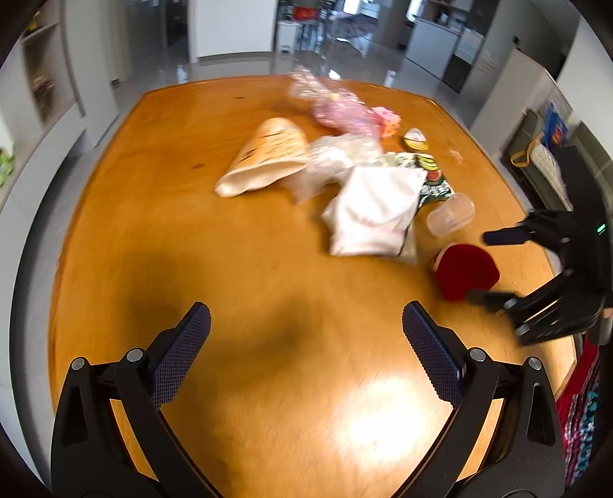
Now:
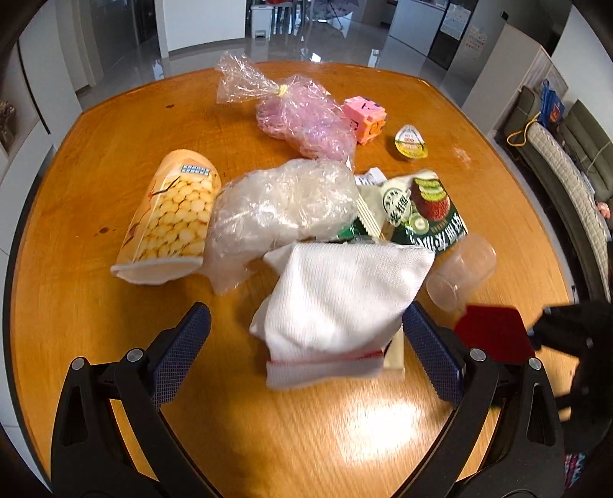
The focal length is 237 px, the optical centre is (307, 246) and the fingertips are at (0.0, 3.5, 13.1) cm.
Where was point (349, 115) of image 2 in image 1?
[376, 117]
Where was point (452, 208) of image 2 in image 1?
[442, 176]
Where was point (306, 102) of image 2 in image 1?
[350, 106]
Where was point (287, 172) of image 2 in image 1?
[345, 138]
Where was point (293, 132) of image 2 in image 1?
[341, 123]
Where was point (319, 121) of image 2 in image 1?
[358, 117]
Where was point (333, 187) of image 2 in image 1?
[370, 148]
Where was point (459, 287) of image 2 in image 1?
[447, 223]
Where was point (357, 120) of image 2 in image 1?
[380, 121]
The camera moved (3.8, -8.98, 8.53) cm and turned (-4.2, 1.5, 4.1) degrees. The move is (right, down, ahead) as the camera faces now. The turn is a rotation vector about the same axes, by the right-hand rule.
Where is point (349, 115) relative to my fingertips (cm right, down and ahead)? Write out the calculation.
In image 1: (376, 117)
Lens distortion: too large to triangulate
Estimated depth ≈ 21.3 cm
Right of the camera ≈ 4.3 cm
Down from the camera ≈ -13.4 cm
Offset = (right, down, depth) - fingertips = (4.3, -13.4, 21.3) - (0.0, 3.5, 13.1) = (4.3, -16.9, 8.2) cm
Is that point where the fingertips would close? no
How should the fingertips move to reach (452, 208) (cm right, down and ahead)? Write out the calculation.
In image 1: (442, 176)
Lens distortion: too large to triangulate
Estimated depth ≈ 17.0 cm
Right of the camera ≈ 12.2 cm
Down from the camera ≈ -3.2 cm
Offset = (right, down, depth) - fingertips = (12.2, -3.2, 17.0) - (0.0, 3.5, 13.1) = (12.2, -6.7, 3.9) cm
Is that point where the fingertips would close? no
